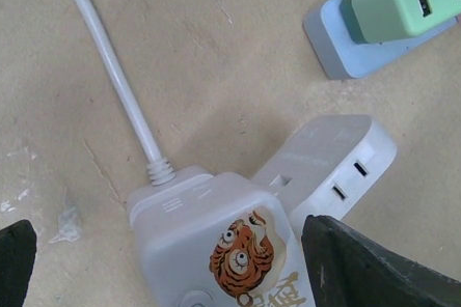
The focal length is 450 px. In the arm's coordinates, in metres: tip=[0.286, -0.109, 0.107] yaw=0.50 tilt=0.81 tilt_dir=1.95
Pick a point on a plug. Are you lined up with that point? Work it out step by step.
Plug: pixel (216, 242)
Spot straight below the gripper: (170, 211)
Offset right in the image: about 0.014 m
Offset up in the image: about -0.009 m
Image right, in the arm's axes = (cos(yaw), sin(yaw)) = (cos(0.50), sin(0.50)) = (0.878, 0.479)
Image up, in the arm's axes = (-sin(yaw), cos(yaw)) = (-0.479, 0.878)
Move = offset right * image right + offset up * image up = 0.014 * (0.878, 0.479) + (-0.009) * (-0.479, 0.878) = (0.017, -0.001) m
Target = tip + move = (0.286, -0.109) + (0.017, -0.001) = (0.303, -0.110) m
Distance to move = sqrt(0.017^2 + (-0.001)^2) = 0.017 m
Lined up (within 0.02 m)? 0.017 < 0.02, so yes
